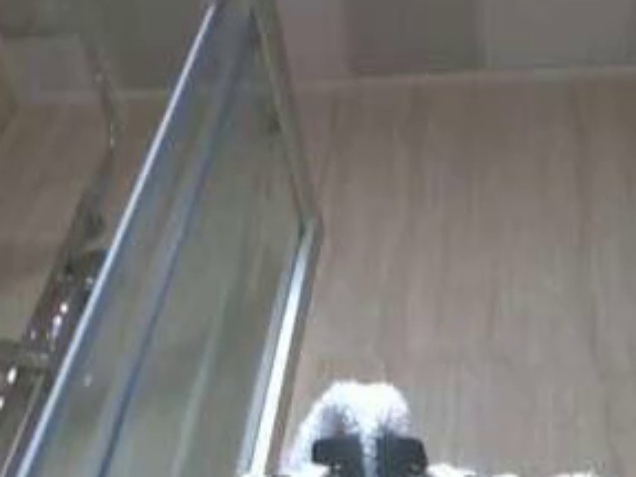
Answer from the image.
(1) What's the depth of the surface at (x=244, y=361) in this frame (feet)?
Solution: 3.7 ft
(2) Would you say the surface at (x=12, y=135) is behind the surface at (x=263, y=416), depth-wise, from the camera's view?
Solution: Yes
(3) What is the distance between the camera and the surface at (x=73, y=394) (feet)?
Solution: 2.3 ft
(4) ok so the surface at (x=60, y=87) and the surface at (x=45, y=321), which one is further away from the camera in this shot
Solution: The surface at (x=60, y=87)
(5) Estimate how far from the lens the surface at (x=429, y=43) is. Report lengths in feet.
Solution: 5.1 ft
(6) Report the point-to-point distance between the surface at (x=73, y=394) and the surface at (x=60, y=87). Report lengths in feet.
Solution: 4.0 ft
(7) what is distance between the surface at (x=12, y=135) and the surface at (x=244, y=361)
Report lengths in feet.
Solution: 3.2 ft
